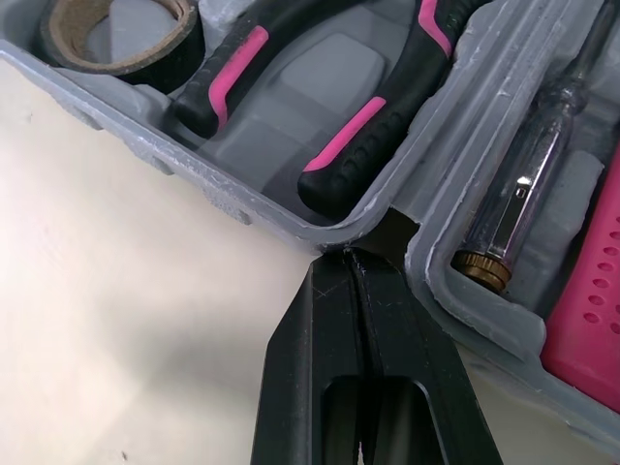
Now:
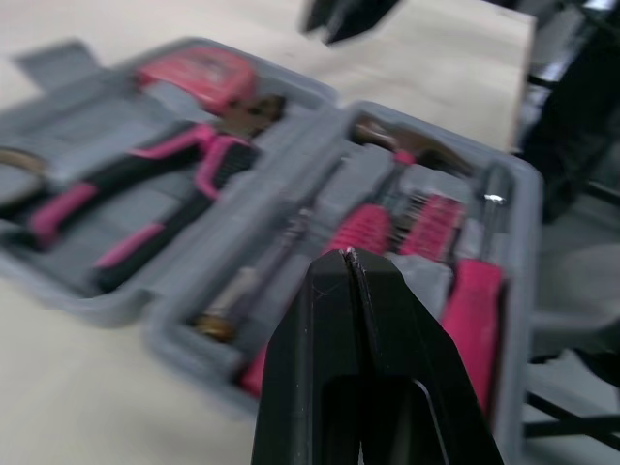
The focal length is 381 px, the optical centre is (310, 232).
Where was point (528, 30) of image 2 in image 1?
out of view
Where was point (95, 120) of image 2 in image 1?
out of view
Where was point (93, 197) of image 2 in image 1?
[266, 49]
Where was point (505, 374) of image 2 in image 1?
out of view
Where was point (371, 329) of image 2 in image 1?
on the gripper
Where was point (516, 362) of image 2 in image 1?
out of view
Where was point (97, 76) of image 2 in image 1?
out of view
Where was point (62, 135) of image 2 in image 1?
out of view
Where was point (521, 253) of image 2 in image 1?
out of view
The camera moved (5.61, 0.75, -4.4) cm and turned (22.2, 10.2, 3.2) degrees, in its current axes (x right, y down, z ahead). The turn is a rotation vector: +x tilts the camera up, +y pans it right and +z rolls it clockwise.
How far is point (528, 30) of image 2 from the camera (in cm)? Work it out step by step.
Match in image 1: out of view, so can't triangulate
Estimated depth ≈ 46.9 cm
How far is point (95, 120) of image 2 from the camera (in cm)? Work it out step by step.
Match in image 1: out of view, so can't triangulate
Estimated depth ≈ 19.1 cm
